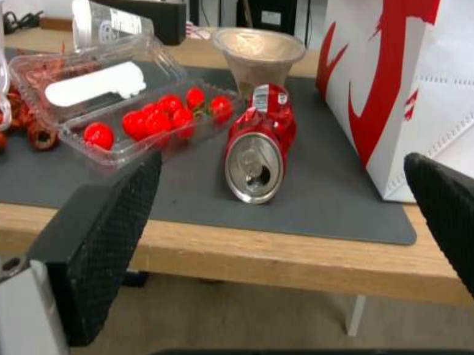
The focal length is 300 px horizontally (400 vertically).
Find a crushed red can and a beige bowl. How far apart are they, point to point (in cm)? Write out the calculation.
Crushed red can: at (260, 138), depth ≈ 26.2 cm
Beige bowl: at (273, 49), depth ≈ 55.9 cm
Gap in the image plane ≈ 13.3 cm
Depth gap = 55.9 - 26.2 = 29.7 cm
Total distance = √(gap in the image plane² + depth gap²) = √(13.3² + 29.7²) = 32.5 cm
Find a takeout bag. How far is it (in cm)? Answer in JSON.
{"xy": [433, 60], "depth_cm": 24.8}
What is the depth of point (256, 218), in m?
0.266
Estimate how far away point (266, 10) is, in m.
2.698
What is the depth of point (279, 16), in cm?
269.7
